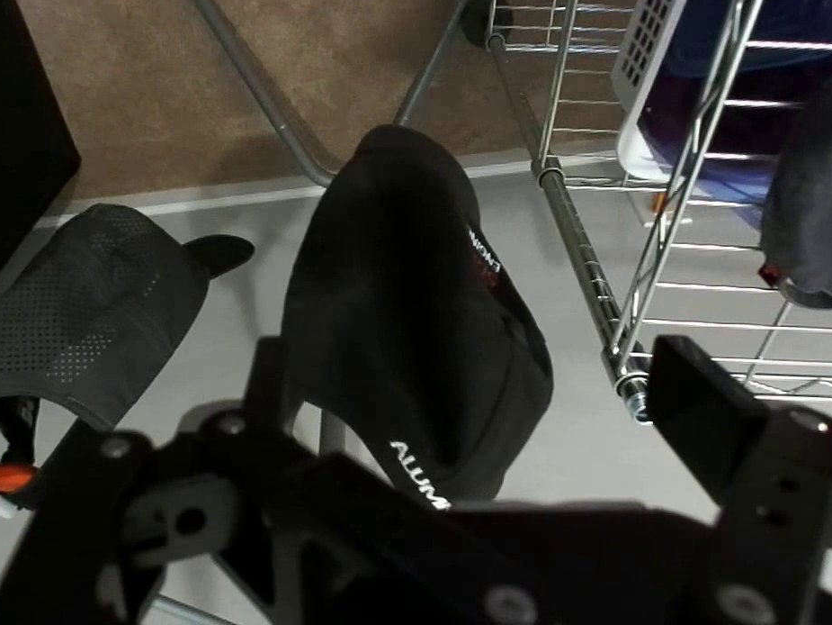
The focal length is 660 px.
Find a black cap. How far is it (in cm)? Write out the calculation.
Location: (421, 360)
Endpoints: (301, 246), (550, 394)
Span in the image = sqrt((550 - 301)^2 + (394 - 246)^2) = 290 px
Physical span ≈ 14.2 cm
Depth = focal length * physical span / span in the image = 660 * 14.2 / 290 = 32.3 cm
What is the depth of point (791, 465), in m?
0.097
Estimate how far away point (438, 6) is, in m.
1.233
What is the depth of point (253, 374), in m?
0.136
